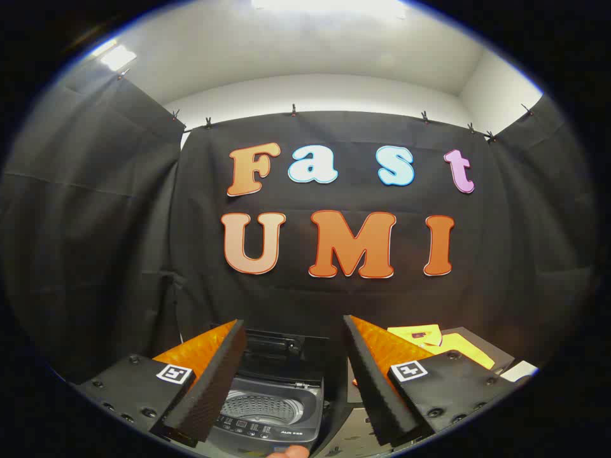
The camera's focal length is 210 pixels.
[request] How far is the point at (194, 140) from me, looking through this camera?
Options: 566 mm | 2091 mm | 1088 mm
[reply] 1088 mm
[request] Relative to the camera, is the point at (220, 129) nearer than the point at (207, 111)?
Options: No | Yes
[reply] Yes
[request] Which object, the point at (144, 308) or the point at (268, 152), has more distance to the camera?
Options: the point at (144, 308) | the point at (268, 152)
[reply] the point at (268, 152)
